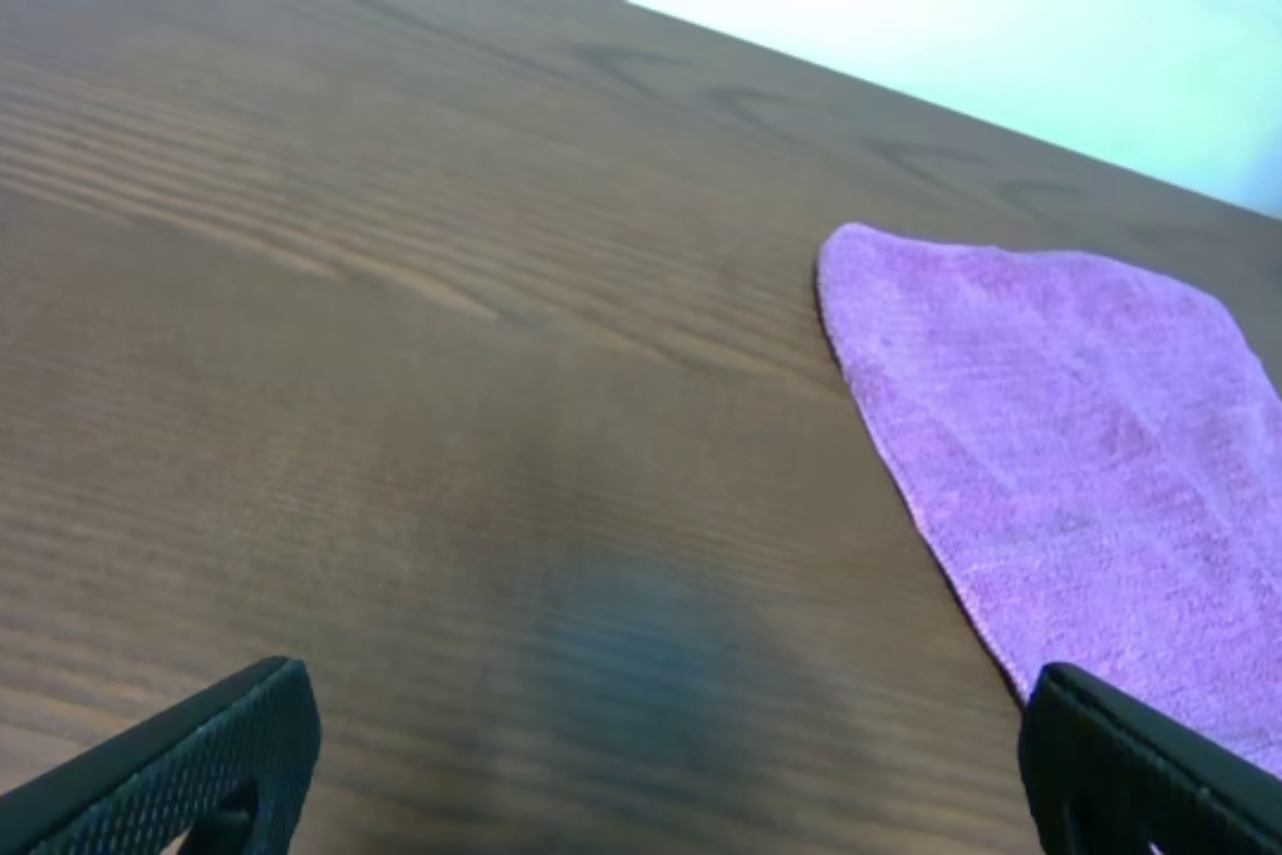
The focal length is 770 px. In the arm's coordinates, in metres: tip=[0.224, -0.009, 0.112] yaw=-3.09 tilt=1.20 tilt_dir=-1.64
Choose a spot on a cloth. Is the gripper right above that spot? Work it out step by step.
Cloth: at (1171, 554)
Spot straight below the gripper: below the image
Offset right in the image: about 0.269 m
Offset up in the image: about 0.143 m
Image right, in the arm's axes = (cos(yaw), sin(yaw)) = (cos(-3.09), sin(-3.09)) = (-0.999, -0.052)
Image up, in the arm's axes = (-sin(yaw), cos(yaw)) = (0.052, -0.999)
Move = offset right * image right + offset up * image up = 0.269 * (-0.999, -0.052) + 0.143 * (0.052, -0.999) = (-0.261, -0.157) m
New position = tip + move = (0.224, -0.009) + (-0.261, -0.157) = (-0.037, -0.166) m
Length of the move = sqrt((-0.261)^2 + (-0.157)^2) = 0.305 m
Lined up (within 0.02 m)? 0.305 >= 0.02, so no
